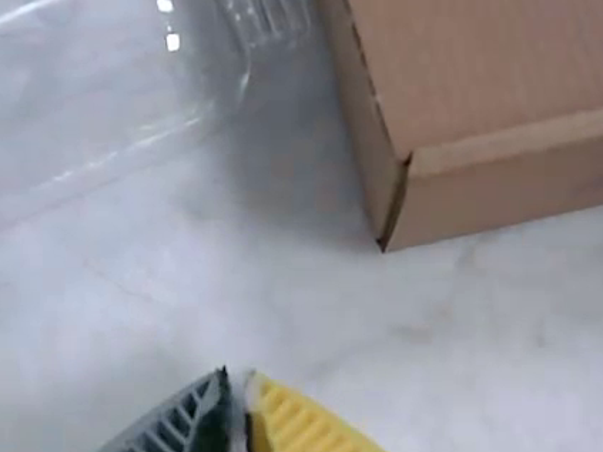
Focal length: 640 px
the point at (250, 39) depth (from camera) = 158 mm
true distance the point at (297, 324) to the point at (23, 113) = 83 mm
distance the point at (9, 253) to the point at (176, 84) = 56 mm
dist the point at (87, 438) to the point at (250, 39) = 100 mm
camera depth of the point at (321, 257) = 144 mm
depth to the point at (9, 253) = 147 mm
